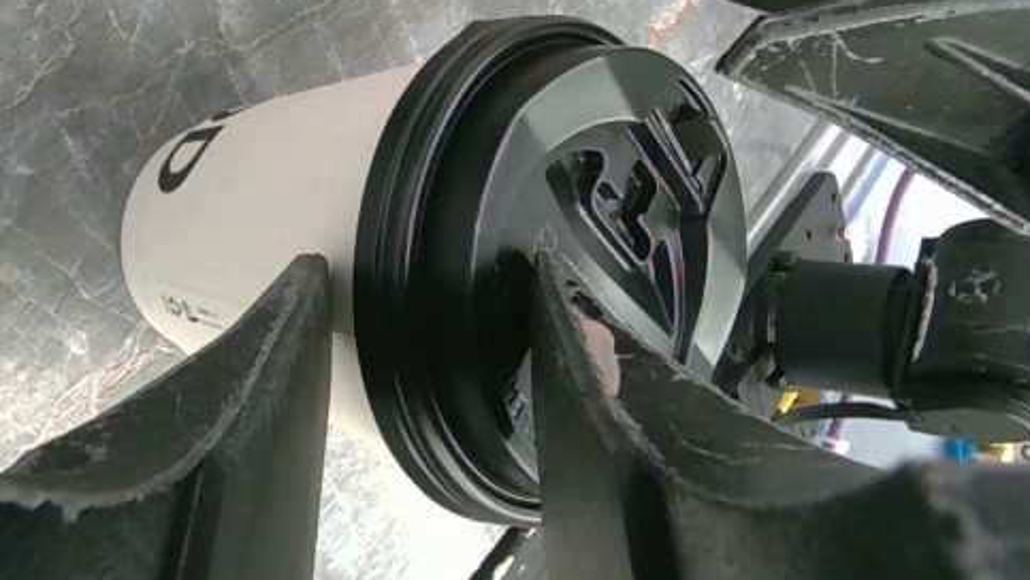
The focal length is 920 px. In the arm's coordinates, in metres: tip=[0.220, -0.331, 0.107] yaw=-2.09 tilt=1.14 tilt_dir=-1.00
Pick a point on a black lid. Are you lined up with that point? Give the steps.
Black lid: pixel (555, 143)
Going straight down, the gripper lands at: (128, 259)
Error right in the image ~ 0.008 m
Error up in the image ~ 0.021 m
Image right, in the arm's axes = (cos(yaw), sin(yaw)) = (cos(-2.09), sin(-2.09)) = (-0.496, -0.868)
Image up, in the arm's axes = (-sin(yaw), cos(yaw)) = (0.868, -0.496)
Move = error right * image right + error up * image up = 0.008 * (-0.496, -0.868) + 0.021 * (0.868, -0.496) = (0.014, -0.017) m
Target = tip + move = (0.220, -0.331) + (0.014, -0.017) = (0.234, -0.348) m
Distance to move = sqrt(0.014**2 + (-0.017)**2) = 0.022 m
Lined up (within 0.02 m)? 0.022 >= 0.02, so no
